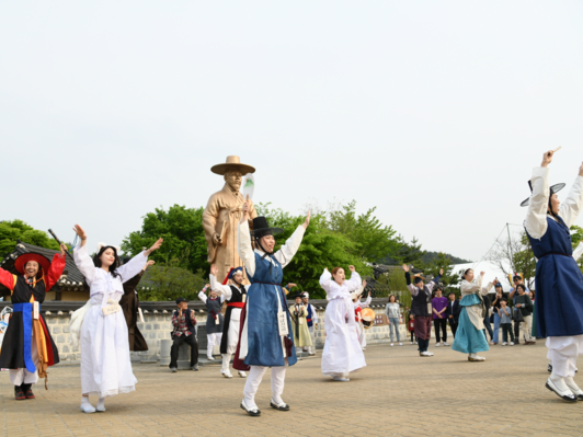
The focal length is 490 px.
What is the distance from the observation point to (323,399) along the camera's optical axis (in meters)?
6.18

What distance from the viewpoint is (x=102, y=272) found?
19.4 feet

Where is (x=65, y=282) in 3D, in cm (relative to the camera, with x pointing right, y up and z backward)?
(-979, -275, -2117)

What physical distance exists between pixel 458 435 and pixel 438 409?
1.22m

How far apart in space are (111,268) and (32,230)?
143 feet

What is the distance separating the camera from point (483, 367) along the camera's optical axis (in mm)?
9298

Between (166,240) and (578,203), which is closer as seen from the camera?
(578,203)

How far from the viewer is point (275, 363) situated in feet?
16.9

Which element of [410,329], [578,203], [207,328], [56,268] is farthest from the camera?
[410,329]

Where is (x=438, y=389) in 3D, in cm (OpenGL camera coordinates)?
(198, -230, -661)

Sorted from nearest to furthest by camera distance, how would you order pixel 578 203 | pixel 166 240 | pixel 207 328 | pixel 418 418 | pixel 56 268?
pixel 418 418
pixel 578 203
pixel 56 268
pixel 207 328
pixel 166 240

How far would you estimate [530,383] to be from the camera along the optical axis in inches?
264

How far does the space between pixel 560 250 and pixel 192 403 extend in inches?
184

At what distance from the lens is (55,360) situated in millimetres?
7027

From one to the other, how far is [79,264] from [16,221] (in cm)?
4482

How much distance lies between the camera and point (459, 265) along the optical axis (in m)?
62.0

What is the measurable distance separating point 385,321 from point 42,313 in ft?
59.7

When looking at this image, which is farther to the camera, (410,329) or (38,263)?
(410,329)

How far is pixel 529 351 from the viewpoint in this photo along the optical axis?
13011mm

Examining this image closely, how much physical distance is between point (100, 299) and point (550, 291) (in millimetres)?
5041

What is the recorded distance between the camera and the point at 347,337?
8342 millimetres

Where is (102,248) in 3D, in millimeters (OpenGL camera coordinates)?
(-2372, -372, -6140)

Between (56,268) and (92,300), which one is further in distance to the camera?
(56,268)
